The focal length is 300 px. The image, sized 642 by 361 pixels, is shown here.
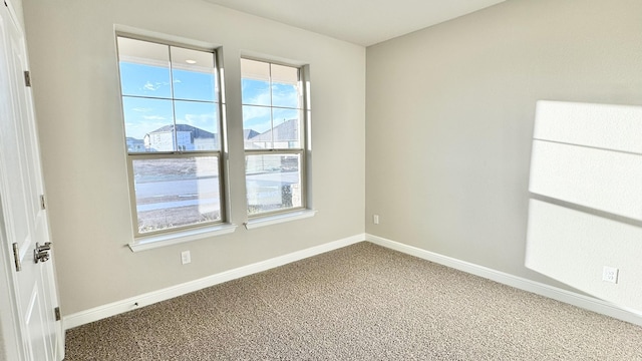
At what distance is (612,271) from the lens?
234cm

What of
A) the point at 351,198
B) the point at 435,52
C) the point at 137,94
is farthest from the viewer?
the point at 351,198

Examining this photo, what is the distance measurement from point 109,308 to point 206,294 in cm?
73

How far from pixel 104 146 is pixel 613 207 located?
391cm

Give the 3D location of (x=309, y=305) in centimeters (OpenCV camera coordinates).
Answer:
(-10, 106, 259)

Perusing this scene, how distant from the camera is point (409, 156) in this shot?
366cm

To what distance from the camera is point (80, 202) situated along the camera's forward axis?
89.4 inches

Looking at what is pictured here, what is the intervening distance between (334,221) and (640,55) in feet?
10.2

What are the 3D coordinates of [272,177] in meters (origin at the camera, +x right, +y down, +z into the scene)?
(-0.56, -0.03, 3.47)

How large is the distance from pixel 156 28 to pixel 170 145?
3.18 ft

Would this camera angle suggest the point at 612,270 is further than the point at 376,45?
No

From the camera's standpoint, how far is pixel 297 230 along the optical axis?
3.59 meters

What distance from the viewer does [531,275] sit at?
2771 mm

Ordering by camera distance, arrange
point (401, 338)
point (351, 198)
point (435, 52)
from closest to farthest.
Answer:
point (401, 338) < point (435, 52) < point (351, 198)

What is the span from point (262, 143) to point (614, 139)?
304 cm

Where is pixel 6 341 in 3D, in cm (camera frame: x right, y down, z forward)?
(-88, 45, 85)

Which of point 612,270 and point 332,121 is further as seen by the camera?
point 332,121

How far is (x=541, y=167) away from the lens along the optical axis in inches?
104

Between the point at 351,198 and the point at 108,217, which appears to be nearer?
the point at 108,217

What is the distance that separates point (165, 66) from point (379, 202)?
287cm

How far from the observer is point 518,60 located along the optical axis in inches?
107

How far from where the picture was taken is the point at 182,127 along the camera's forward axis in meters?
2.79

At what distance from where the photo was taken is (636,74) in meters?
2.17
